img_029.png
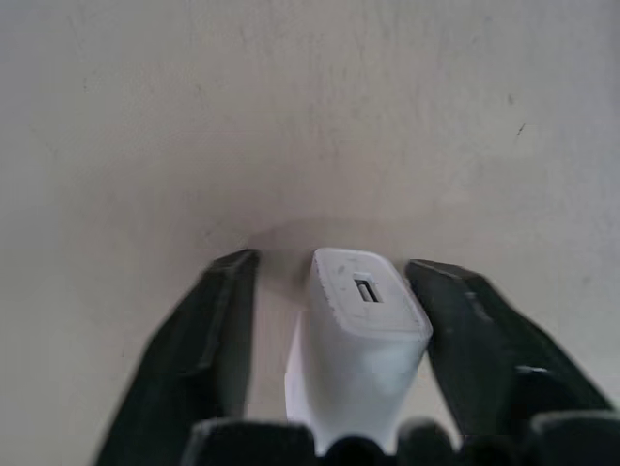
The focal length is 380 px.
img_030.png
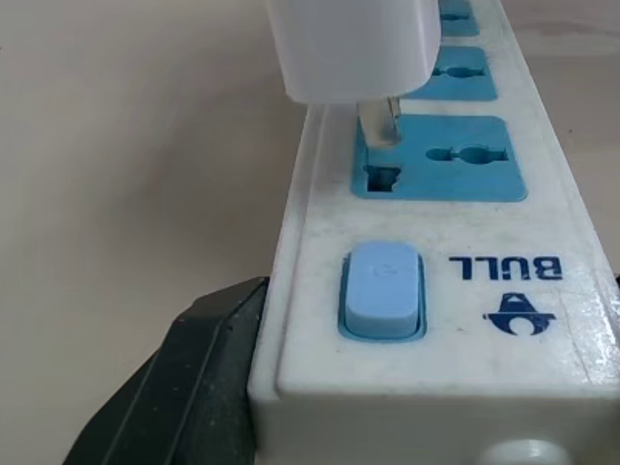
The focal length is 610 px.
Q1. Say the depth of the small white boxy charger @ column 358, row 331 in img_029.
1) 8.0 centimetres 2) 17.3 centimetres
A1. 1) 8.0 centimetres

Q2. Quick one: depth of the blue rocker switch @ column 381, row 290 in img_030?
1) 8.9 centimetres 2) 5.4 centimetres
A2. 1) 8.9 centimetres

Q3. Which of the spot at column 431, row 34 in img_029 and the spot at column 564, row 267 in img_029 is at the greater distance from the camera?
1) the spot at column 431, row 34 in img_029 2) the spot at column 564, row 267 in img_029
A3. 2) the spot at column 564, row 267 in img_029

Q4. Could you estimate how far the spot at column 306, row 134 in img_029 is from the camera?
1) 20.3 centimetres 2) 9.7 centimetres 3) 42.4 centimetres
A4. 2) 9.7 centimetres

